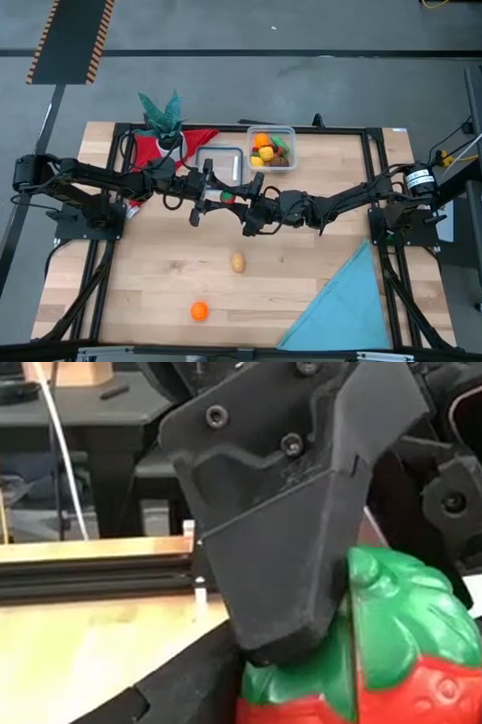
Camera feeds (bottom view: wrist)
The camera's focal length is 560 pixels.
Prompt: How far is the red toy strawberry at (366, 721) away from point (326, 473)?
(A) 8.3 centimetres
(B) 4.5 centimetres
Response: (B)

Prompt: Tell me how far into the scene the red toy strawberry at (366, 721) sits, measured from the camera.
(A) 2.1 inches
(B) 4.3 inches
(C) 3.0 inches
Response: (C)

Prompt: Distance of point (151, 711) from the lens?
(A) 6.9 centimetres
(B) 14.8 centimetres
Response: (A)

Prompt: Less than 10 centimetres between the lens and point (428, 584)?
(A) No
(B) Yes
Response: (B)

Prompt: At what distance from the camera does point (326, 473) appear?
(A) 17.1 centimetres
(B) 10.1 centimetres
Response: (B)

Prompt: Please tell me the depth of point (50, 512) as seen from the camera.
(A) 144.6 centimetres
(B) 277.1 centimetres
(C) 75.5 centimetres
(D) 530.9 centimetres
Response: (B)

